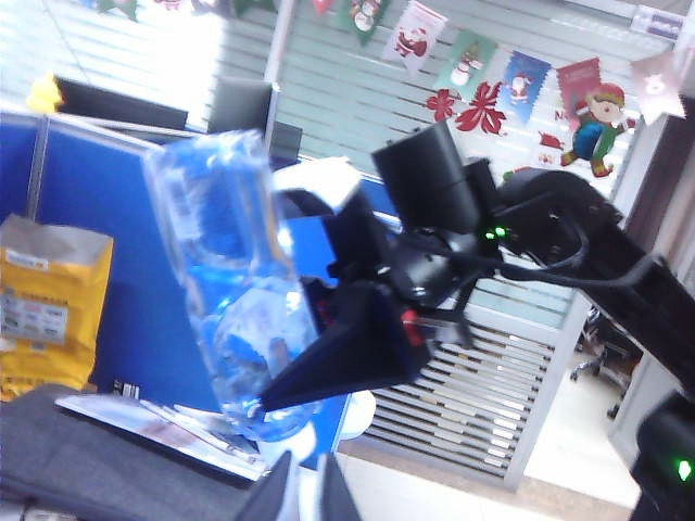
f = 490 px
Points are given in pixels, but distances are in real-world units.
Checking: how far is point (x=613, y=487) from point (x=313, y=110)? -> Around 2.00m.
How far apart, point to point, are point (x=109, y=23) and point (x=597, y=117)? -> Around 1.87m.
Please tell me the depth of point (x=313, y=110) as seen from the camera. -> Around 1.91m.
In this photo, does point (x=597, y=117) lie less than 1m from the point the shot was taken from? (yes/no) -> No.
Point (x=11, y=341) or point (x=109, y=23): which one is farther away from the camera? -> Point (x=109, y=23).
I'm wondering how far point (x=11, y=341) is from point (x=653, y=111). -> Around 1.93m.
